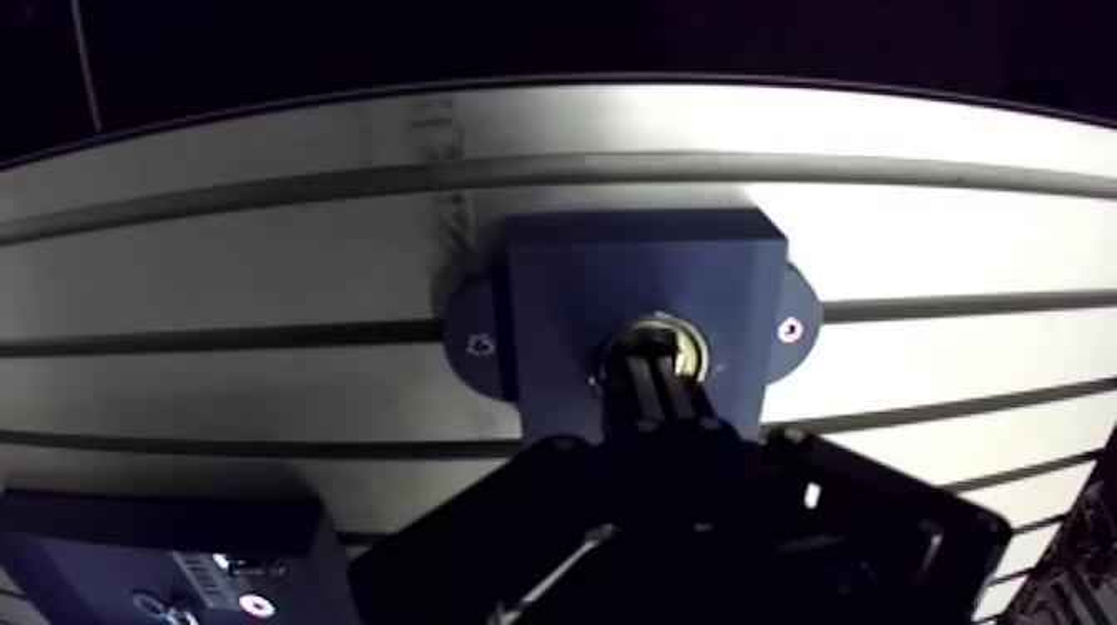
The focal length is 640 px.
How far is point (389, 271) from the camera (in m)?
0.190
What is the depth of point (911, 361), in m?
0.209
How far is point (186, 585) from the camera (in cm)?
26.4
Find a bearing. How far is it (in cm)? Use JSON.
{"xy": [690, 344], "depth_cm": 17.1}
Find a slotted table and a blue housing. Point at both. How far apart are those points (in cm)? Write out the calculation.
Slotted table: at (931, 200), depth ≈ 17.8 cm
Blue housing: at (565, 300), depth ≈ 16.7 cm
Gap in the image plane ≈ 12.7 cm
Depth gap = 17.8 - 16.7 = 1.1 cm
Total distance = √(gap in the image plane² + depth gap²) = √(12.7² + 1.1²) = 12.7 cm
